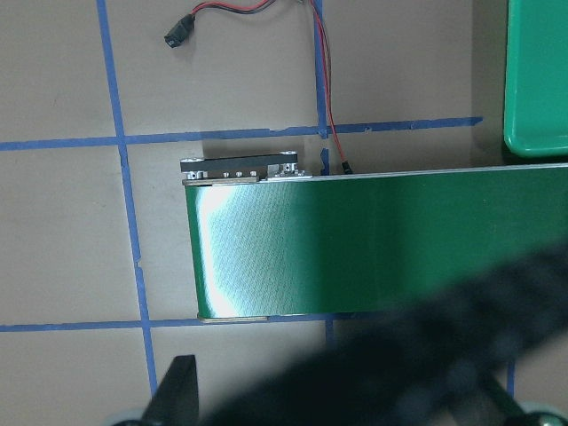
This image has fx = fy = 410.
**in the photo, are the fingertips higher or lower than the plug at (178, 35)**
Lower

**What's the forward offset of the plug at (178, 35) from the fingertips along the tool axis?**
31.0 centimetres

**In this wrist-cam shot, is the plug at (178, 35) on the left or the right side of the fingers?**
Left

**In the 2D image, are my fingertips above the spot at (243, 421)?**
Yes

